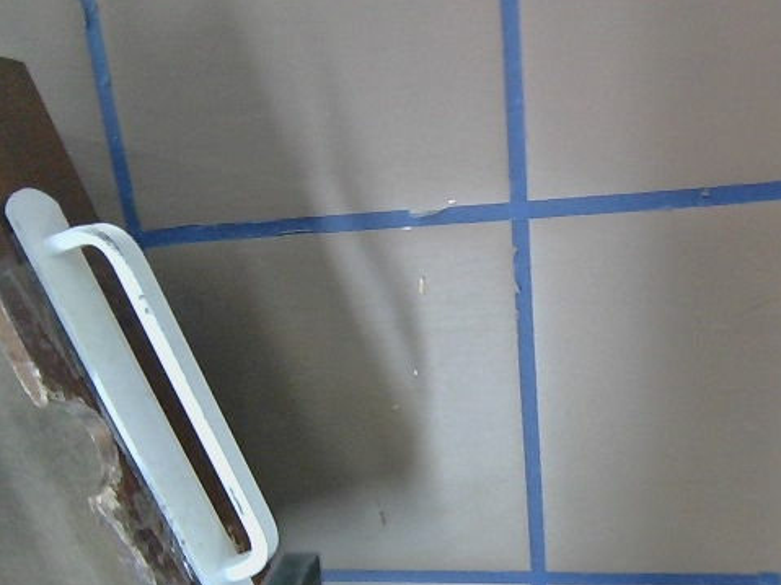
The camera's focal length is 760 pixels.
Query: what's the forward distance to the long white bar handle at (52, 246) from the fingertips along the gripper's pointing direction
Result: It's 15.4 centimeters.
Query: sideways and vertical correction to aim the gripper at the long white bar handle at (52, 246)?
Result: That's 19.0 centimeters left and 6.2 centimeters up.
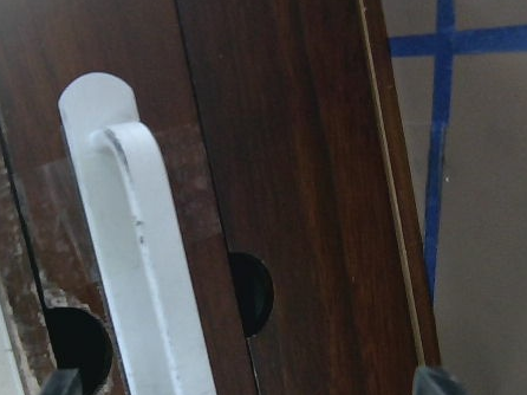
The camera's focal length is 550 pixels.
Query: what's the forward distance to the white handle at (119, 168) from the fingertips along the gripper's pointing direction
Result: It's 3.9 centimeters.
Query: sideways and vertical correction to aim the gripper at the white handle?
Result: That's 4.2 centimeters left and 5.5 centimeters up.
